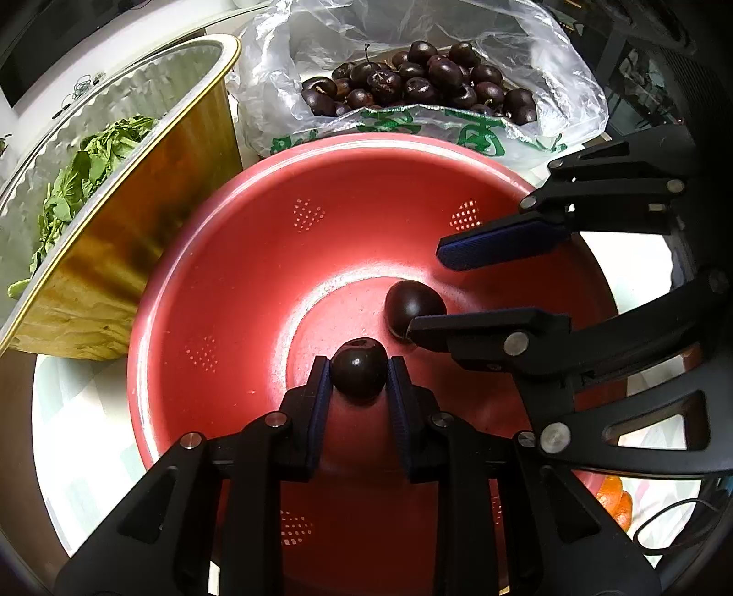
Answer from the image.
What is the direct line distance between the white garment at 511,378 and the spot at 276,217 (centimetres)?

There isn't a white garment in this view.

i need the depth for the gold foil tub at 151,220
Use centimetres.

8.3 centimetres

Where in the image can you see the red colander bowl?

238,284

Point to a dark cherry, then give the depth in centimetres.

358,374, 10.8 centimetres

